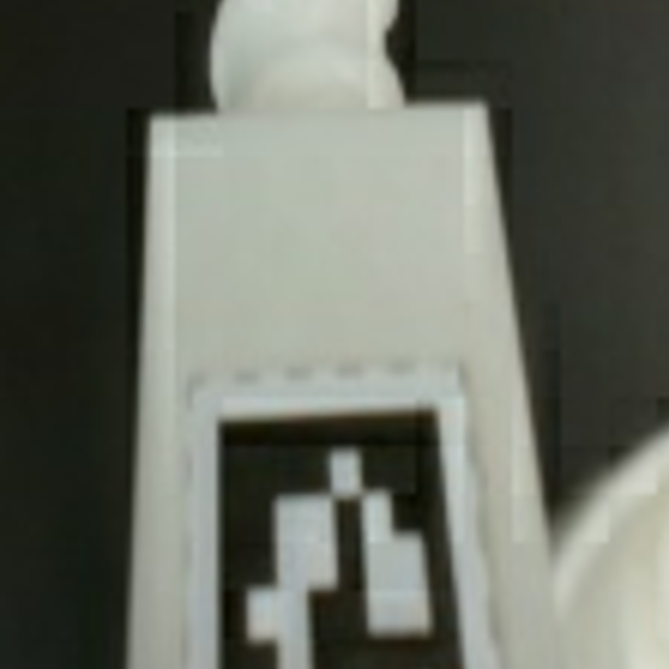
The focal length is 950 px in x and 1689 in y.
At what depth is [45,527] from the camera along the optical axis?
183 millimetres

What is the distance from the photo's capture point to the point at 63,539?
0.18 metres

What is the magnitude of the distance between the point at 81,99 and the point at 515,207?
92mm

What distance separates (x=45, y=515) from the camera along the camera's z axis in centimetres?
18.3

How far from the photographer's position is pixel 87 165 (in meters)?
0.19

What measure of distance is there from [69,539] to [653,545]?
0.11m

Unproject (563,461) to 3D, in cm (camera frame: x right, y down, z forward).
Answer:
(4.6, 1.4, 19.4)

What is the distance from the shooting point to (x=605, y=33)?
8.25 inches

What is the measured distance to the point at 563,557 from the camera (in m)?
0.18

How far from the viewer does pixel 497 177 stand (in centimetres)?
20.2

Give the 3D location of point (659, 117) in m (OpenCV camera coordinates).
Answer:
(0.069, -0.026, 0.207)

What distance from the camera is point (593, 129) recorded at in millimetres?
206

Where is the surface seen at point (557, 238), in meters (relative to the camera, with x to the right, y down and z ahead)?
(0.046, -0.011, 0.202)

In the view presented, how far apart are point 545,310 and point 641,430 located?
0.076 feet

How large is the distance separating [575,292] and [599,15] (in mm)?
37

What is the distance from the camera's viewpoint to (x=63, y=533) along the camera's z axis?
0.601 ft
